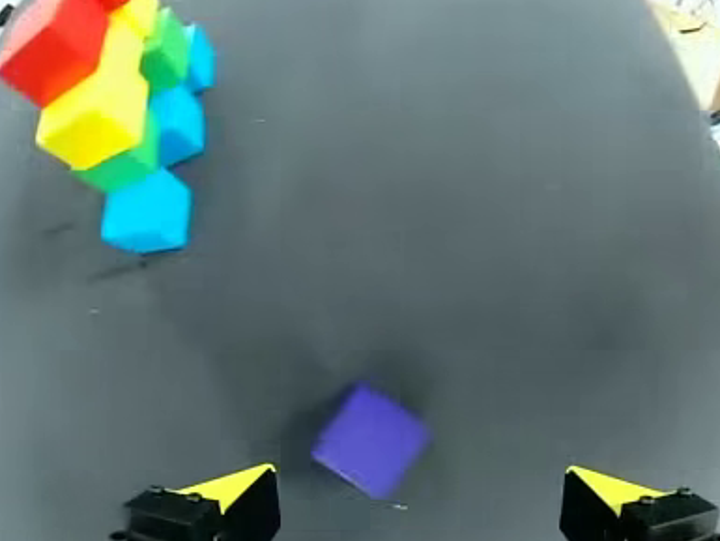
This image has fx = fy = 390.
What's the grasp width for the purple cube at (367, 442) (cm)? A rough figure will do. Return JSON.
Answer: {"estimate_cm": 3}
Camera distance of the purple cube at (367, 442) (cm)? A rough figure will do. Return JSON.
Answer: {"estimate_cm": 13}
